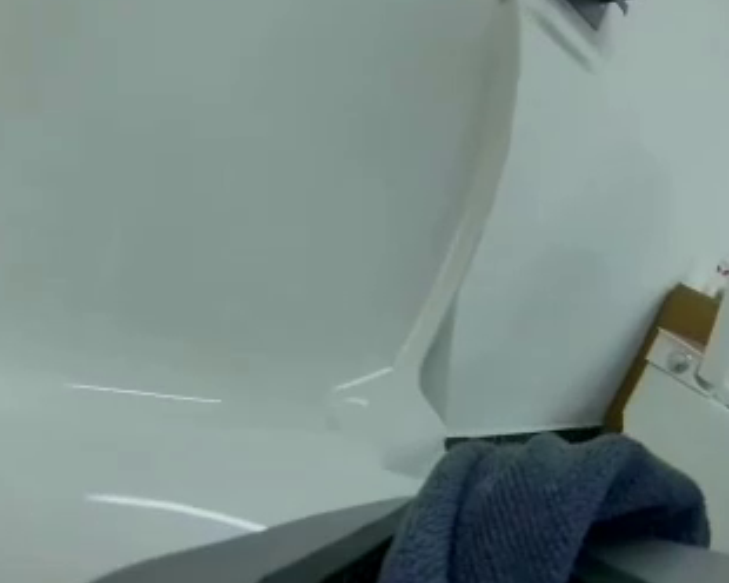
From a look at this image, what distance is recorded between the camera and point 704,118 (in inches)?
26.22

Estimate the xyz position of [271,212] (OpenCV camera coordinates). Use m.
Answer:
(-0.042, -0.035, 0.163)

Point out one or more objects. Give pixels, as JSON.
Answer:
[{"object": "dark blue cloth", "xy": [513, 527]}]

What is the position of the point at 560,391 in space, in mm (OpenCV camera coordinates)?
(516, 266, 821)

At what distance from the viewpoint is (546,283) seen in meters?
0.675

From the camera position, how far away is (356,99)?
0.169m

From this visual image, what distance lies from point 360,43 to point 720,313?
2.427 ft

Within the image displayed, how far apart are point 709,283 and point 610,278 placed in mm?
572

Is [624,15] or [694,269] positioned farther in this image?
[694,269]

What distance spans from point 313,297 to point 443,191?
89 millimetres

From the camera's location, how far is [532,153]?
1.851 ft

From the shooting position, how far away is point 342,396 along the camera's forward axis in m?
0.180

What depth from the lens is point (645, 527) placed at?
6.4 cm

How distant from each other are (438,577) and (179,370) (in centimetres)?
13.7

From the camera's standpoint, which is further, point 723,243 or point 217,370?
point 723,243

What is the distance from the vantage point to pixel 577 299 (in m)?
0.722

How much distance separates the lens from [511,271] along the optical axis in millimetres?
638

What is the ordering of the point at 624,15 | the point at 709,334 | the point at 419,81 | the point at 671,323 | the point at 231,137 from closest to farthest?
the point at 231,137 → the point at 419,81 → the point at 624,15 → the point at 709,334 → the point at 671,323
